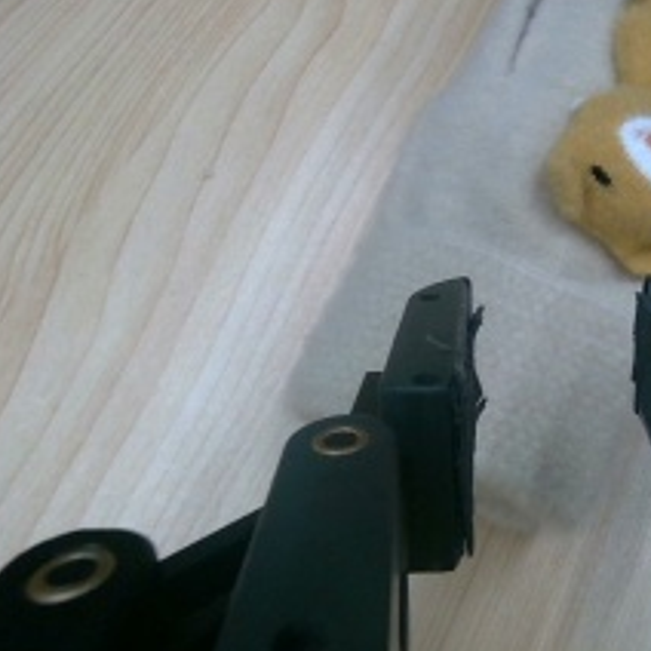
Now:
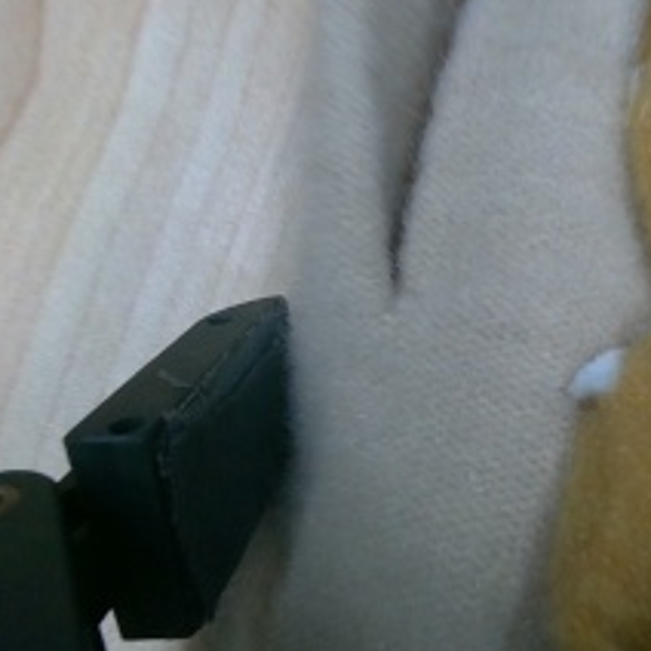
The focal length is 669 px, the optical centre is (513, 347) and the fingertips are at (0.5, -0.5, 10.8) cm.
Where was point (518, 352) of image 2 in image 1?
[554, 93]
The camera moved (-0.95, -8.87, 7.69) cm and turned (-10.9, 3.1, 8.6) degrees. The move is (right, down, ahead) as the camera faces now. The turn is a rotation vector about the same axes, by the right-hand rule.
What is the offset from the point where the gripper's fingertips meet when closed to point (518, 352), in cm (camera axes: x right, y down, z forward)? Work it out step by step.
Match in image 1: (554, 93)
Lens distortion: small
Without the rotation = (554, 93) rotated by (10.9, -3.1, -8.6) degrees = (468, -66)
Shift in y = -66 - 352 = -418 px
Pixels from centre = -66 - 347 = -413 px
Depth = (focal length * move down - pixels from centre * move ahead) / shift = (669 * (-8.87) - (-413) * 7.69) / (-418) = (-5934.03 - (-3175.97)) / (-418) = -2758.06 / (-418) = 6.6 cm
Right of the camera = (x - centre x) * depth / focal length = (518 - 513) * 6.6 / 669 = 0.0 cm
Down from the camera = (y - centre y) * depth / focal length = (352 - 347) * 6.6 / 669 = 0.0 cm
From the fingertips = (right, down, depth) - fingertips = (0.0, 0.0, 6.6) - (0.5, -0.5, 10.8) = (-0.5, 0.5, -4.2) cm
Between the fingers? maybe
